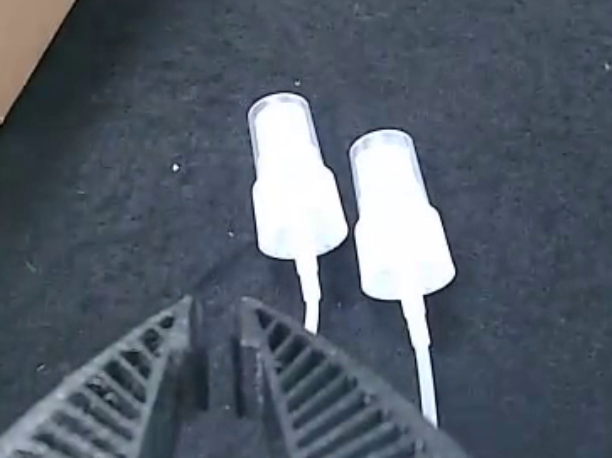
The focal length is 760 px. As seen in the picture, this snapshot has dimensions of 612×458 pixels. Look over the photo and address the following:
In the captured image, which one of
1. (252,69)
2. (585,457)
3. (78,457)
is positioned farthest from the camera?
(252,69)

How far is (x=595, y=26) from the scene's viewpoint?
9.52 inches

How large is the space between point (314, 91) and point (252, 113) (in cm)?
2.2

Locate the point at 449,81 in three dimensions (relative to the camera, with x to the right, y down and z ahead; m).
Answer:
(0.043, -0.044, 0.231)

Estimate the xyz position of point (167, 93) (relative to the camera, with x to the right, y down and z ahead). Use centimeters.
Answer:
(-4.2, -4.1, 22.8)

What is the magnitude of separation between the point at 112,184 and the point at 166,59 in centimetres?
4.6

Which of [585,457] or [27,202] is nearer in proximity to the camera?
[585,457]

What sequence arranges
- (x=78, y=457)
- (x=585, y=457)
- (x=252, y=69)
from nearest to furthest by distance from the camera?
(x=78, y=457)
(x=585, y=457)
(x=252, y=69)

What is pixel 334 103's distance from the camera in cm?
22.7

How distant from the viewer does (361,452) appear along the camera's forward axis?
99mm

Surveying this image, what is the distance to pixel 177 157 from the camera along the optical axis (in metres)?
0.218

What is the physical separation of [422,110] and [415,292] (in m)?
0.064

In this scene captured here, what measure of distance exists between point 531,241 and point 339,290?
5.4 cm

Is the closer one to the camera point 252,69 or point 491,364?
point 491,364

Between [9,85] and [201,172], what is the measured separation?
62 mm

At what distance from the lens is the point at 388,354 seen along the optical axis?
0.192m

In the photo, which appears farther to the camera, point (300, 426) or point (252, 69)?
point (252, 69)

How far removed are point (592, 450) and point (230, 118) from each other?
130 millimetres

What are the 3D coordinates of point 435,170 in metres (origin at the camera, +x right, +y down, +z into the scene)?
(0.037, -0.016, 0.217)

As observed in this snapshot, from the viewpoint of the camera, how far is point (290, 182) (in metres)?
0.196

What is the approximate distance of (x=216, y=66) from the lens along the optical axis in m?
0.233

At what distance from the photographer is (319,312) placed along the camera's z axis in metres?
0.197

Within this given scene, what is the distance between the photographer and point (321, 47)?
237 millimetres
